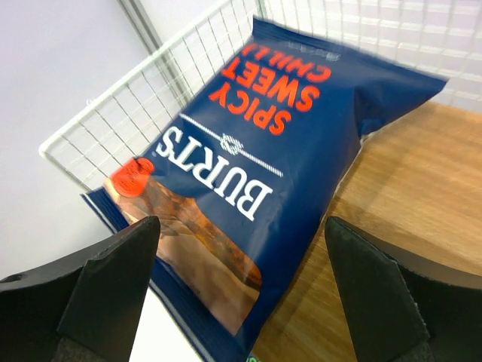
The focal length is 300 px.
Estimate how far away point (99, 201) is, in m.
0.173
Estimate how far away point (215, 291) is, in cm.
13.4
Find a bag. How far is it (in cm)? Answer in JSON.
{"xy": [238, 179], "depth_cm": 14.5}
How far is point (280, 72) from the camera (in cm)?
16.5
